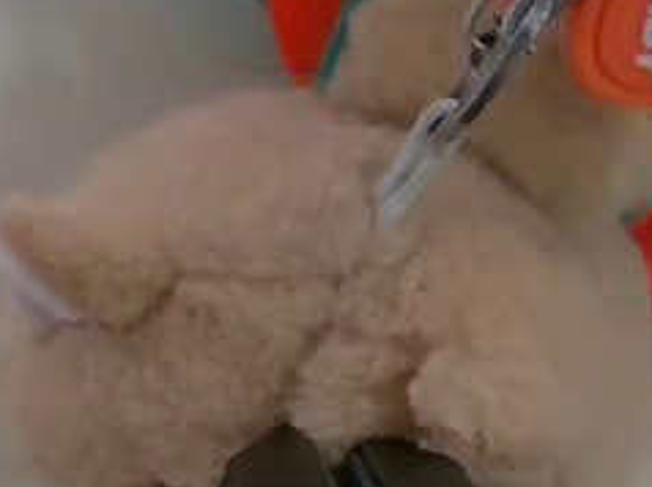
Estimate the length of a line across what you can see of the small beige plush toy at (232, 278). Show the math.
Real size: about 6.6 cm
Edges: (5, 281), (643, 273)
Size in the image = sqrt((643 - 5)^2 + (281 - 273)^2) = 638 px
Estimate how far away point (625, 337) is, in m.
0.108
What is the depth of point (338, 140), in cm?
10.2
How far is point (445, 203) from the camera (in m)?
0.098
